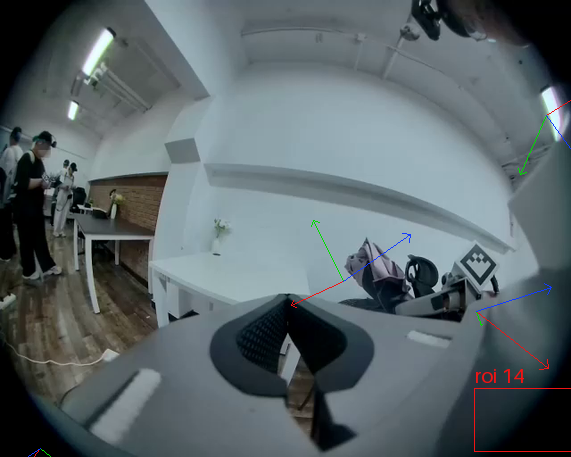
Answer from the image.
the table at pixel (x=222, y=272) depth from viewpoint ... 0.67 m.
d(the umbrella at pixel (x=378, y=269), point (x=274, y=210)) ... 0.92 m.
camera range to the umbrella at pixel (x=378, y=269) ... 0.20 m.
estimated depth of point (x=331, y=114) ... 0.89 m.
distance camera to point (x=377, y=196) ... 0.98 m.
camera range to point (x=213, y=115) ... 0.92 m.
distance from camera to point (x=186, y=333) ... 0.05 m.
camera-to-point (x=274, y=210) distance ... 1.06 m.
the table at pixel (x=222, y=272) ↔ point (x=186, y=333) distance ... 0.71 m.
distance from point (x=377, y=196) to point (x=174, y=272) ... 1.43 m.
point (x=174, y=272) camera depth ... 0.49 m.
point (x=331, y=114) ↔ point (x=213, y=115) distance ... 1.03 m.
